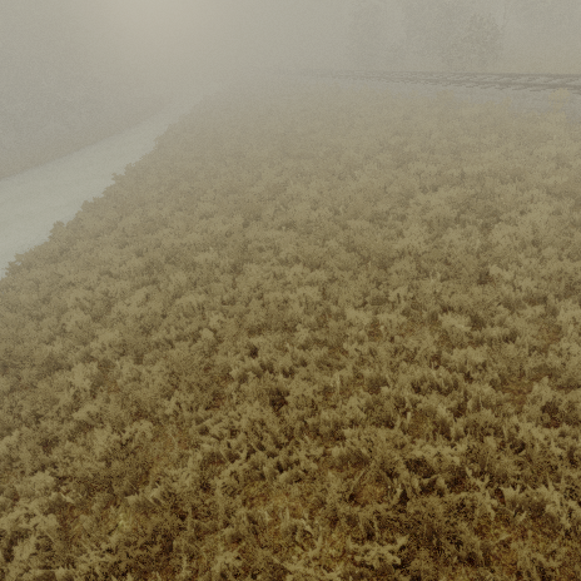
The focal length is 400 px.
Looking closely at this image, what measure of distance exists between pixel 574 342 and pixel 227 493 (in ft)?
17.8

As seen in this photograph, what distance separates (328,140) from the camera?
18.3m

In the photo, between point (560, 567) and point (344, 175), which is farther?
point (344, 175)

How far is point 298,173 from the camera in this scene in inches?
616

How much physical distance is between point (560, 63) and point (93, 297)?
83.6 feet

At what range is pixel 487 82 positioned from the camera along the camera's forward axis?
64.0ft

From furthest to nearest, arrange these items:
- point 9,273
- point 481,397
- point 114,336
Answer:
1. point 9,273
2. point 114,336
3. point 481,397

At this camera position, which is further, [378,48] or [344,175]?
[378,48]

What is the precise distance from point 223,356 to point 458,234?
600 centimetres

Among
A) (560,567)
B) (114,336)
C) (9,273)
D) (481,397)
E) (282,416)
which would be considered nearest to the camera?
(560,567)

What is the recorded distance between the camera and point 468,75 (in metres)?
22.5

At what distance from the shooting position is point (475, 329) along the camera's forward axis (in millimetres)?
7024

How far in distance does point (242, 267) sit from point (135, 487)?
605cm

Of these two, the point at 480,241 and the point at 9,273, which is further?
the point at 9,273

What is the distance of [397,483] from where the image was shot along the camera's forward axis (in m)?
5.18

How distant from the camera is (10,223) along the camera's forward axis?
20126 millimetres

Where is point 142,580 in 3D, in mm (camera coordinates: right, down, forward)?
(-1752, 3396, 4800)

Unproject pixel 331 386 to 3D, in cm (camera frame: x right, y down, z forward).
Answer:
(64, 151, 647)

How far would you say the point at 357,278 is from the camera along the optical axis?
9003 mm

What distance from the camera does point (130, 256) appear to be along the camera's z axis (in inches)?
474

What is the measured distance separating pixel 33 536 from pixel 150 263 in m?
7.18
